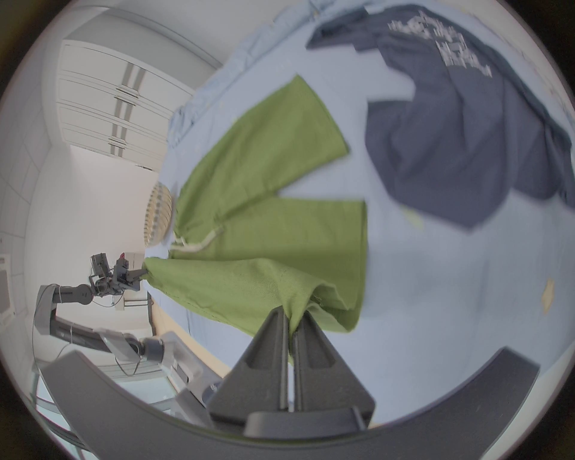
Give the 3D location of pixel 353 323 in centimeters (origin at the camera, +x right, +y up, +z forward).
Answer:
(6.6, -9.1, 13.1)

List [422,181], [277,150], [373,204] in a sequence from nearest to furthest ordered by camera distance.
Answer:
[422,181] → [373,204] → [277,150]

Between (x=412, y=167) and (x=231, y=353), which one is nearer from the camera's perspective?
(x=412, y=167)

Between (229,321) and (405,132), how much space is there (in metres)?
0.325

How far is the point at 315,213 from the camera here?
7.02 inches

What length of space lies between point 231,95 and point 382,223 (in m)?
0.634

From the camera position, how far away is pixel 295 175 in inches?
7.85

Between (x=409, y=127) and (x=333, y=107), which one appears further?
(x=333, y=107)

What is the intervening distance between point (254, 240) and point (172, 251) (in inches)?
12.66

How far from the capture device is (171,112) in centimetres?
99.3

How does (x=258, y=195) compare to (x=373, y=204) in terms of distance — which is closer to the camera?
(x=373, y=204)

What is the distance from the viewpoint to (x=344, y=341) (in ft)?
0.438

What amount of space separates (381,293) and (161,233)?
68.4 cm

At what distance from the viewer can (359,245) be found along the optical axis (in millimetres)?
145

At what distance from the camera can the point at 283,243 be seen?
0.192 metres

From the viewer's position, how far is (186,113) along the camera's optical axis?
704mm

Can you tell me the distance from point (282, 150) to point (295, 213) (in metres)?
0.100

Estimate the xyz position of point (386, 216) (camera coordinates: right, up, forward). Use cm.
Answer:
(9.7, 1.3, 13.4)

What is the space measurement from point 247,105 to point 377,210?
1.349 ft

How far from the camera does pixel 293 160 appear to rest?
203mm

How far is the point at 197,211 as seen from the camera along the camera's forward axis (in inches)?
13.23

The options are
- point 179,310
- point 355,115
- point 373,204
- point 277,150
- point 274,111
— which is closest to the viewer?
point 373,204

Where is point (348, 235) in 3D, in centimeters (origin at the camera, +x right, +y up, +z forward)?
(6.4, -0.6, 15.3)
